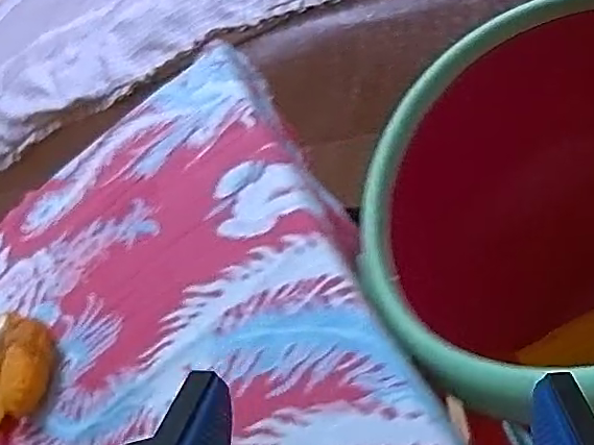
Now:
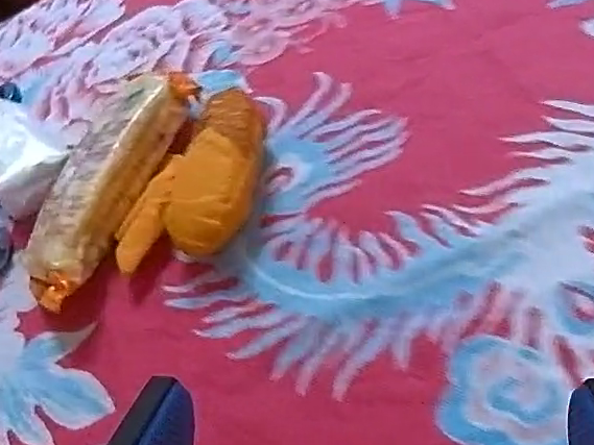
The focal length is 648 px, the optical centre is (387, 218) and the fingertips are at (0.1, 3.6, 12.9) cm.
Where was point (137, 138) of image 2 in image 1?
out of view
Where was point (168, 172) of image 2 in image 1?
[2, 373]
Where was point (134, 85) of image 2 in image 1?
out of view
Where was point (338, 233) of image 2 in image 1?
[85, 393]
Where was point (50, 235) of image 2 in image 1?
out of view
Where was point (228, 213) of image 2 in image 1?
[26, 390]
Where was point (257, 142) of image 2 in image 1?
[44, 347]
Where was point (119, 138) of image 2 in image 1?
out of view
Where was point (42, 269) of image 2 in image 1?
out of view
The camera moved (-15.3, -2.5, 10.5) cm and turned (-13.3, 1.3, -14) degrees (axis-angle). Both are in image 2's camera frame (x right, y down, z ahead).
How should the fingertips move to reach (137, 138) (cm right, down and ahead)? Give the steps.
Match in image 1: out of view, so can't triangulate
Estimated depth ≈ 21.3 cm
Right of the camera ≈ -8.7 cm
Down from the camera ≈ -2.8 cm
Offset = (right, down, depth) − fingertips = (-8.7, -2.8, 21.3) − (0.1, 3.6, 12.9) = (-8.8, -6.4, 8.4) cm
Would the fingertips close on that exact spot? no
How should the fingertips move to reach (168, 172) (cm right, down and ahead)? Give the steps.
Match in image 1: (2, 373)
Lens distortion: too large to triangulate
Estimated depth ≈ 20.8 cm
Right of the camera ≈ -7.3 cm
Down from the camera ≈ -1.5 cm
Offset = (right, down, depth) − fingertips = (-7.3, -1.5, 20.8) − (0.1, 3.6, 12.9) = (-7.4, -5.1, 7.9) cm
Would the fingertips close on that exact spot? no
